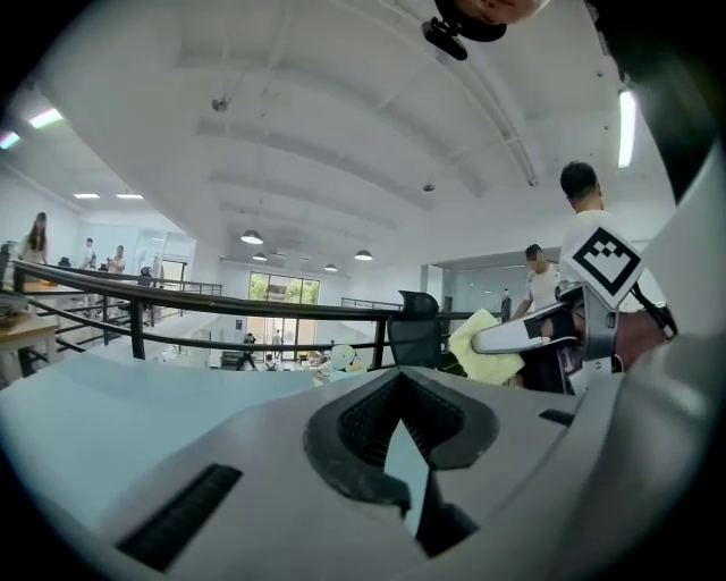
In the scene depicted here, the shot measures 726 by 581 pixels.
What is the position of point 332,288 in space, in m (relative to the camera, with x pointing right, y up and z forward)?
(-1.058, -0.167, 6.933)

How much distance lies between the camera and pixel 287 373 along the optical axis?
2.045 feet

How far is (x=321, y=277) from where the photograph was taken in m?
6.876

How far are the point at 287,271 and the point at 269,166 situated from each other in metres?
3.987

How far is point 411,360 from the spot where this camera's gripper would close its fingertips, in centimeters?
91.4

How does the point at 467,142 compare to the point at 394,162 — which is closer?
the point at 467,142

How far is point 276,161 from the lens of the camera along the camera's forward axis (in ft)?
9.654

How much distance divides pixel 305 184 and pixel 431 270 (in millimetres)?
4372

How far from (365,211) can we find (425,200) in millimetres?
1788

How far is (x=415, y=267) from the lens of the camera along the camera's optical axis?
16.595 feet

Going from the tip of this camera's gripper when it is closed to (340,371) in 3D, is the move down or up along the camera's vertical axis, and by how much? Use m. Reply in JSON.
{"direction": "down", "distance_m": 0.141}

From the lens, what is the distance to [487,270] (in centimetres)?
393.3

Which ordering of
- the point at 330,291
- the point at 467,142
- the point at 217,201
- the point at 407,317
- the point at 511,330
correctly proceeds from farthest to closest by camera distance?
1. the point at 330,291
2. the point at 217,201
3. the point at 467,142
4. the point at 407,317
5. the point at 511,330

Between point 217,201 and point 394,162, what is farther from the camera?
point 217,201

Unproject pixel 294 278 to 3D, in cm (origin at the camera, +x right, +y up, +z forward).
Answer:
(-250.9, 24.0, 641.4)

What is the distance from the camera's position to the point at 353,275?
7.045 meters

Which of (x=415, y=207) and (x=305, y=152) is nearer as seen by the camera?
(x=305, y=152)

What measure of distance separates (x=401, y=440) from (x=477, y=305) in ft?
15.996

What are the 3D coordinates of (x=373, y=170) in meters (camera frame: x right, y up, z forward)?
(0.338, 2.547, 3.384)

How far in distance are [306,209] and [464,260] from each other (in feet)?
15.076

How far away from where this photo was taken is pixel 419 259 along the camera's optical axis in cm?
494.6

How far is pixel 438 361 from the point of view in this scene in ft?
3.307

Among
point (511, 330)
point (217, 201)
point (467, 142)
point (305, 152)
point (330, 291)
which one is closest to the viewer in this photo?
point (511, 330)

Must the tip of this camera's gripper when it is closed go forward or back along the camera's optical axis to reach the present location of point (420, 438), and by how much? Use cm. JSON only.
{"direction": "back", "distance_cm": 4.5}

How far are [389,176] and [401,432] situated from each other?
430.7cm

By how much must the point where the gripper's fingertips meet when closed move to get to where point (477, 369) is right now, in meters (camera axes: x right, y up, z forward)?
(0.126, -0.043, 0.049)

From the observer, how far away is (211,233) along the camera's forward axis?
4096 millimetres
